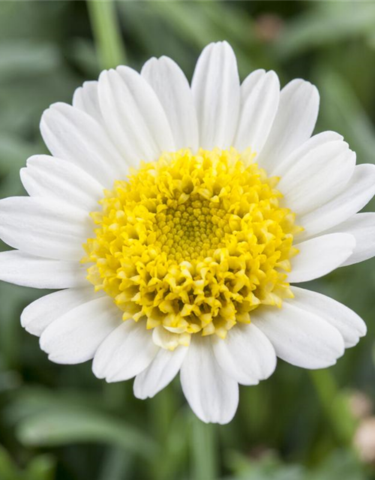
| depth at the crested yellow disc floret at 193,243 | 0.105 metres |
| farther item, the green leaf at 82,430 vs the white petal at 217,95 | the green leaf |
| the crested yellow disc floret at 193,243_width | 0.021 metres |
